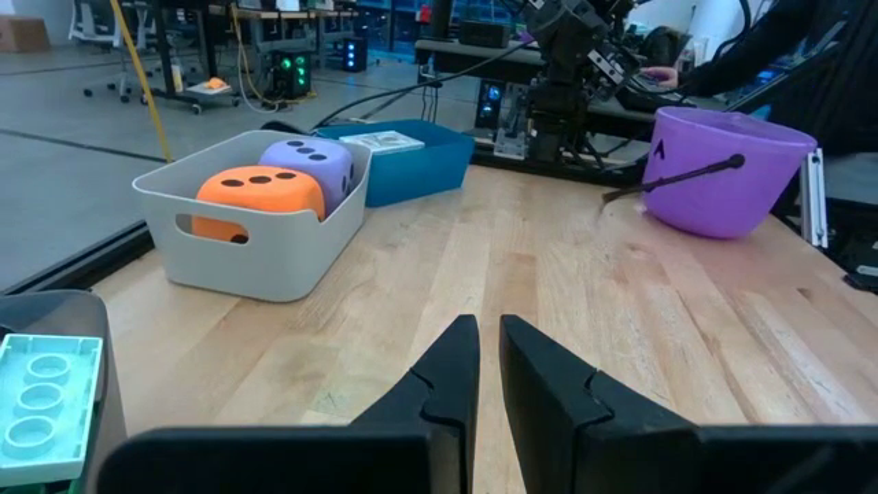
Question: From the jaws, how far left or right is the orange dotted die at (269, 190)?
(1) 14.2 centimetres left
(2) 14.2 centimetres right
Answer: 1

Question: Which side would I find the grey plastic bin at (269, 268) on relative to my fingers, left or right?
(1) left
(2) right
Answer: 1

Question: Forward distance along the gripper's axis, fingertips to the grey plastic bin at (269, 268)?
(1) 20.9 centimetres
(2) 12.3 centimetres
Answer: 1

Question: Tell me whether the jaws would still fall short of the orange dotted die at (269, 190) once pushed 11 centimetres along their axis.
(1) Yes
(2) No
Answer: 1

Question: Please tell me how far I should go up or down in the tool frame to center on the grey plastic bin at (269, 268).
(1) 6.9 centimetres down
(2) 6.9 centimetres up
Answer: 1

